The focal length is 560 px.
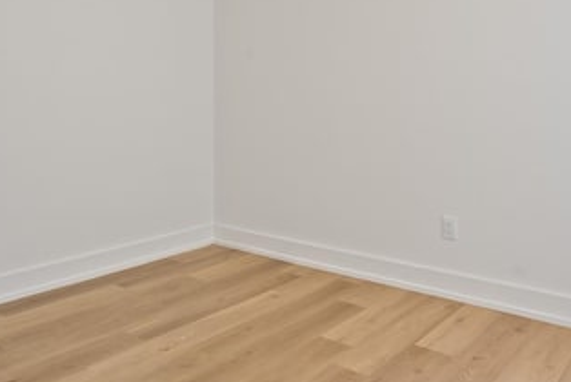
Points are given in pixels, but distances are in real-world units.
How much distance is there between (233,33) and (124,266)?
1.82 meters

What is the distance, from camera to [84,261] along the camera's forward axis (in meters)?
3.42

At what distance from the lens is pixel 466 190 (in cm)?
316

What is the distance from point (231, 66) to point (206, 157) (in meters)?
0.71

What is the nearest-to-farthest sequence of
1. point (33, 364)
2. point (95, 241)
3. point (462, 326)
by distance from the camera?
point (33, 364)
point (462, 326)
point (95, 241)

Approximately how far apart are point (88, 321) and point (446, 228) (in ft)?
6.44

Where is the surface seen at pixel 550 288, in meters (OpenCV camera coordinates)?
(1.29, 0.46, 2.98)

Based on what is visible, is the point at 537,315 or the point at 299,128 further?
the point at 299,128

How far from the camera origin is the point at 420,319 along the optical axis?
2.98 meters

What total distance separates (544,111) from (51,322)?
104 inches

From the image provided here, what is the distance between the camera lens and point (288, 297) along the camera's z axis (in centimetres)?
322

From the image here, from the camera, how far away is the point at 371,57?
339 cm

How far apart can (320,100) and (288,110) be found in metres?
0.27

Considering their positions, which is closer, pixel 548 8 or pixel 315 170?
pixel 548 8

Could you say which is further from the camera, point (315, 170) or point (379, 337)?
point (315, 170)

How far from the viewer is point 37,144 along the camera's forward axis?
10.2 feet

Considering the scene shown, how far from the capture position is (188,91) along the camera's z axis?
402 cm

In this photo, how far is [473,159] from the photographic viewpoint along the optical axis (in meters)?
3.12

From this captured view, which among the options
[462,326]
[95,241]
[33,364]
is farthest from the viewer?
[95,241]

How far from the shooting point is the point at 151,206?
383 cm

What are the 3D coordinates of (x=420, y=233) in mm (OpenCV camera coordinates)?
(762, 226, 3342)

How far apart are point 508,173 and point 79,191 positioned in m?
2.43

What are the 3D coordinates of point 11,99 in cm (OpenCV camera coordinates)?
(-151, -51, 295)
